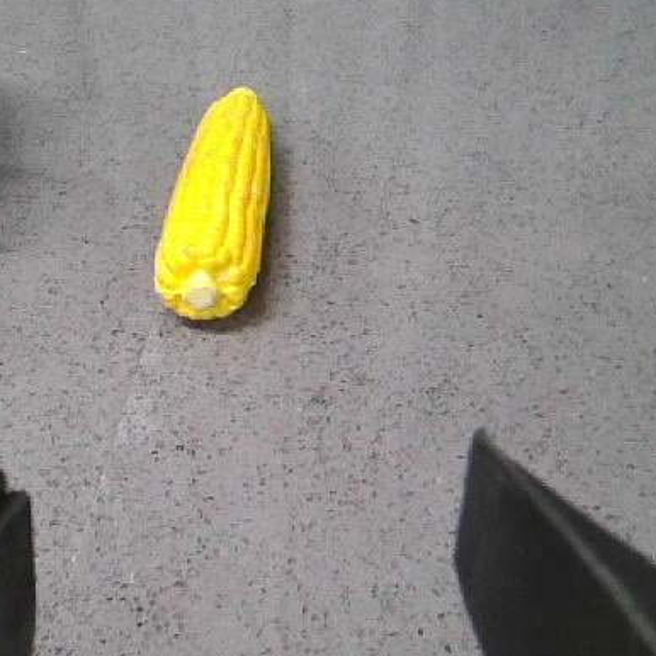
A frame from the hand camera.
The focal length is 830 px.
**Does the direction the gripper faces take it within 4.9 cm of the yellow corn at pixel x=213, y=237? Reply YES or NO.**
YES

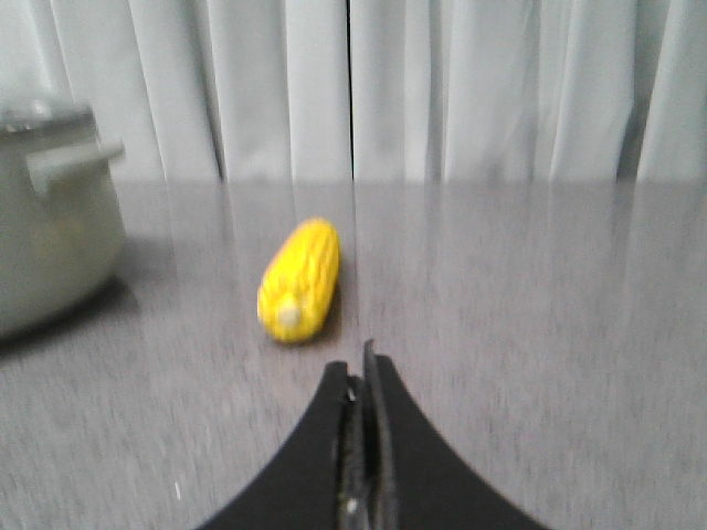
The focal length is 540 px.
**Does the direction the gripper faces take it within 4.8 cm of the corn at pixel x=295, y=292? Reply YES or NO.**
NO

